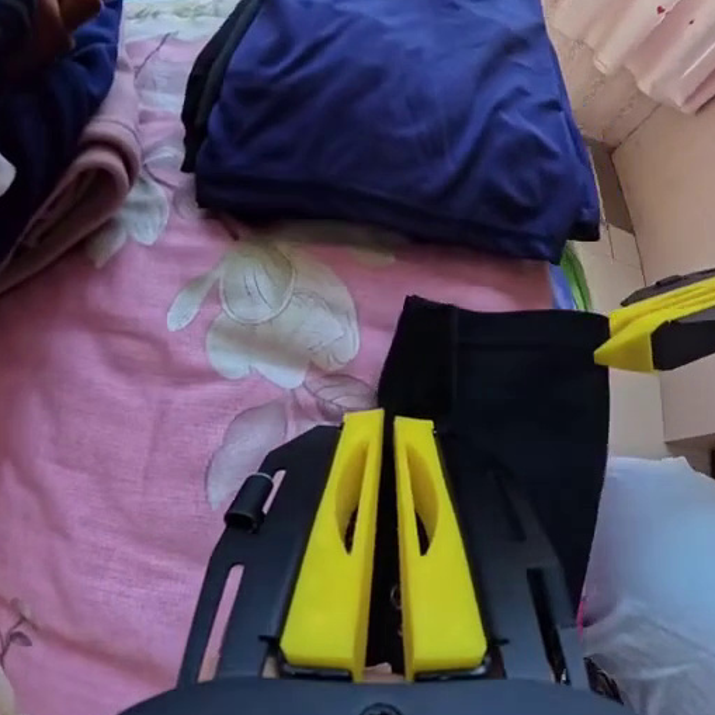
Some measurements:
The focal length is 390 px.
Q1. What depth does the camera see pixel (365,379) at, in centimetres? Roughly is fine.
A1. Roughly 21cm.

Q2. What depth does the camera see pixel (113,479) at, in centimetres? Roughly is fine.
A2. Roughly 18cm.

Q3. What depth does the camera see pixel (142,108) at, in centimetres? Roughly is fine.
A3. Roughly 26cm.

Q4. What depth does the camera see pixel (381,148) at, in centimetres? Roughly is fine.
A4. Roughly 21cm.

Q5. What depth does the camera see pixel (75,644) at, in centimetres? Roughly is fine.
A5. Roughly 15cm.

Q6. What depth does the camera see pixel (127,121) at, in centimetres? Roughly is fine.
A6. Roughly 19cm.

